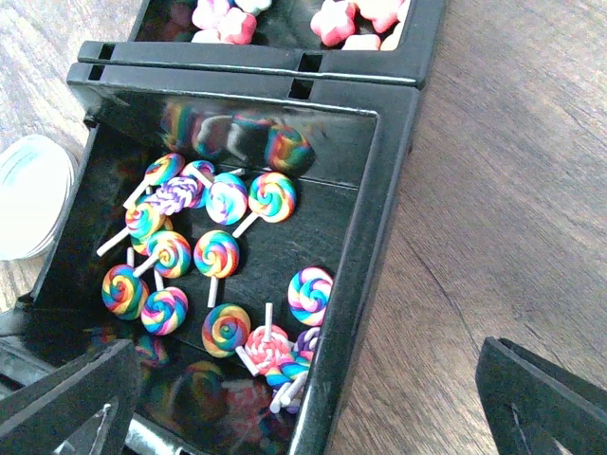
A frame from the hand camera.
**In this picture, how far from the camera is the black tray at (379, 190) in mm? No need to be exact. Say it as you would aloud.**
ninety-seven millimetres

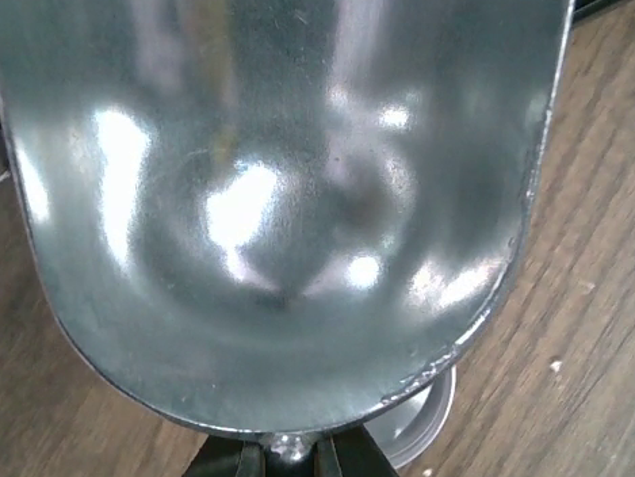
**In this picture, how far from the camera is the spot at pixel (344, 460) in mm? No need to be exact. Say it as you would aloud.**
sixty-nine millimetres

